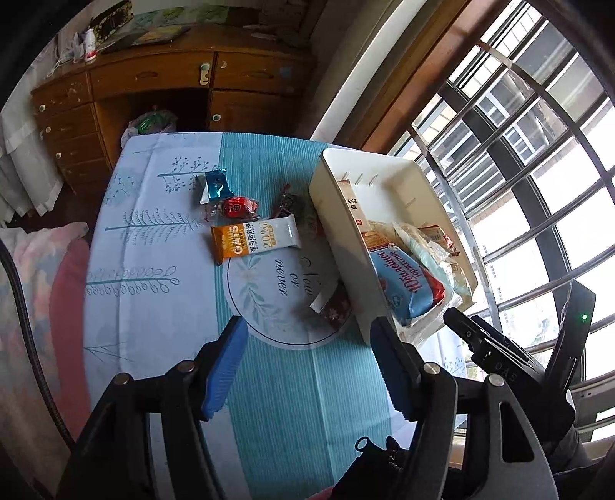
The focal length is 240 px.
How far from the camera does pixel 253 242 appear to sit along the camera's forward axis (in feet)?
1.037

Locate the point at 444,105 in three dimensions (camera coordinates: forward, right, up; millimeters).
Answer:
(515, 425, 475)

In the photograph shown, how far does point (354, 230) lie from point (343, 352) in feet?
0.562

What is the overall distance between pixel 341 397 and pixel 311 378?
0.177 feet

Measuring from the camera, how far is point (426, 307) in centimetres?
23.4

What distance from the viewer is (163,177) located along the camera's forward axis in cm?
32.7

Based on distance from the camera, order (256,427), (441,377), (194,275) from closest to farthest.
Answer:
(441,377), (256,427), (194,275)

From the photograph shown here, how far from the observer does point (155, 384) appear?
6.6 centimetres

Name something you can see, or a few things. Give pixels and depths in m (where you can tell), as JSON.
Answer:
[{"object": "barred window", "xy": [530, 161]}, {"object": "blue wrapper", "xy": [215, 187], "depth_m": 0.323}, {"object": "pink blanket", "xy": [38, 307]}, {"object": "dark red packet", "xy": [334, 306], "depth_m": 0.317}, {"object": "white bin", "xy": [334, 215], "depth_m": 0.341}, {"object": "dark wrapper", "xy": [286, 202], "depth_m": 0.361}]

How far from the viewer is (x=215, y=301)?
288mm

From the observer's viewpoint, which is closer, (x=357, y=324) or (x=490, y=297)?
(x=357, y=324)

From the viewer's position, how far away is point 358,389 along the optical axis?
30.1cm

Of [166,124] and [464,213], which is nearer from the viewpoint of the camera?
[464,213]

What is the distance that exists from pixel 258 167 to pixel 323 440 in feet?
1.481

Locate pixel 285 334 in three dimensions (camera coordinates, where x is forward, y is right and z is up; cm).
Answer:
(30.2, -2.7, -9.7)

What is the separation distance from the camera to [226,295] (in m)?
0.297

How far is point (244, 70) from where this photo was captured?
59.3cm

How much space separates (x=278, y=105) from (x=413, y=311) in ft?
2.871
